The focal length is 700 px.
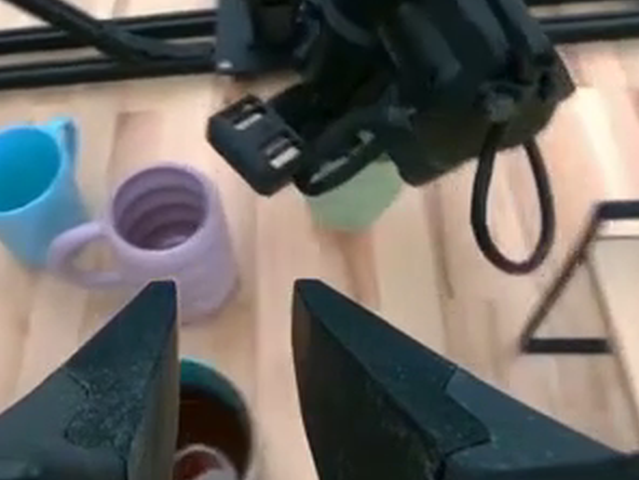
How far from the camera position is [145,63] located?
0.67 metres

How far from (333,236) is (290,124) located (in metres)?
0.21

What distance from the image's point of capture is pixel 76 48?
69.8 centimetres

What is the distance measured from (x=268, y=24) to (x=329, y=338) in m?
0.60

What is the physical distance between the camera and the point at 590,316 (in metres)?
0.55

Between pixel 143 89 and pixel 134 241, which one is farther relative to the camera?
pixel 143 89

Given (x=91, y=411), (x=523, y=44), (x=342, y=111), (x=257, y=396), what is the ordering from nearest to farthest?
(x=91, y=411)
(x=523, y=44)
(x=342, y=111)
(x=257, y=396)

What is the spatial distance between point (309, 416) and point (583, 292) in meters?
0.50

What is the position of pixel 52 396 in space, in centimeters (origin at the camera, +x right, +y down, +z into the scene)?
(-2.6, 1.5, 6.5)

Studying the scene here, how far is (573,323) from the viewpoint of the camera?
549 millimetres

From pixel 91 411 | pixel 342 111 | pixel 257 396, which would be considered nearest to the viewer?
pixel 91 411

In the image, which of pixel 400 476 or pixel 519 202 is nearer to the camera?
pixel 400 476

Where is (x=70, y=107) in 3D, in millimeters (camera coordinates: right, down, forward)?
(-249, -133, 665)

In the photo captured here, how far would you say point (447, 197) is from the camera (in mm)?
605

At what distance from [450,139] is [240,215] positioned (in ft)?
1.01

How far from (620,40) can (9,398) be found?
0.62 meters

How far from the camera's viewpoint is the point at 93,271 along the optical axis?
0.55 m

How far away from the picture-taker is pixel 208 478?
0.48m

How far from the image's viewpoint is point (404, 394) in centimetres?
7.3

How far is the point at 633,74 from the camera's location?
671 mm

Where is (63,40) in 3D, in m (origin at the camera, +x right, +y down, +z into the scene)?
(-0.268, -0.210, 0.691)

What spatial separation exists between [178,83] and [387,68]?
361mm

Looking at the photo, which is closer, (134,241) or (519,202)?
(134,241)
